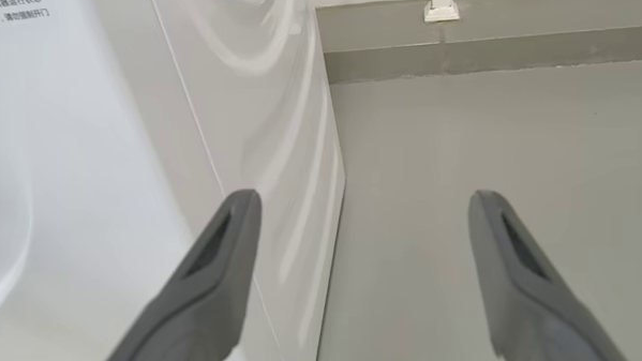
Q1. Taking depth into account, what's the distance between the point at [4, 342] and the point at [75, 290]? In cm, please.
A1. 10.6

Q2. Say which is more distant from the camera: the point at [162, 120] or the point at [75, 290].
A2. point at [75, 290]

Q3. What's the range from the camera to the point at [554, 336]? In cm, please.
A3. 7.3

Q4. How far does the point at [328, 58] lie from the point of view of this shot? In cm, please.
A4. 103.3

